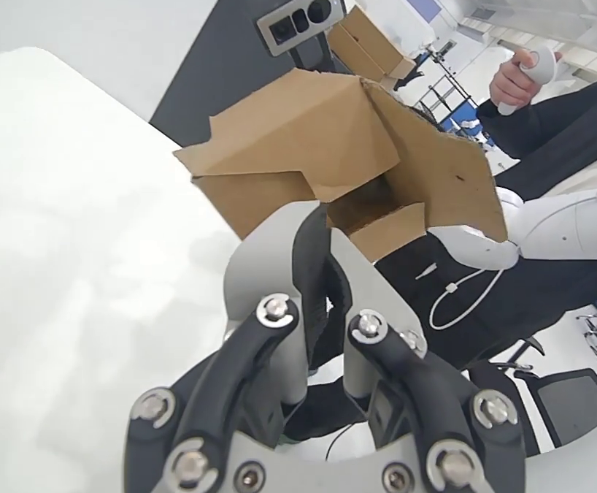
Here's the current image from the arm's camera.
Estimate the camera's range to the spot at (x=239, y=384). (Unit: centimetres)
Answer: 7.5 centimetres, roughly.
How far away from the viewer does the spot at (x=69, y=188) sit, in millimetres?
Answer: Roughly 472 millimetres.
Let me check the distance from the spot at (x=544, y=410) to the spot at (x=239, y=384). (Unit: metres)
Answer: About 1.975 metres, straight-line.
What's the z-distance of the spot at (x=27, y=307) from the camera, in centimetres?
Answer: Looks like 36.7 centimetres.
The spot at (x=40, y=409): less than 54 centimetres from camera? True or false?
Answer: true
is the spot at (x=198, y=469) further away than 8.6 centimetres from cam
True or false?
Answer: false
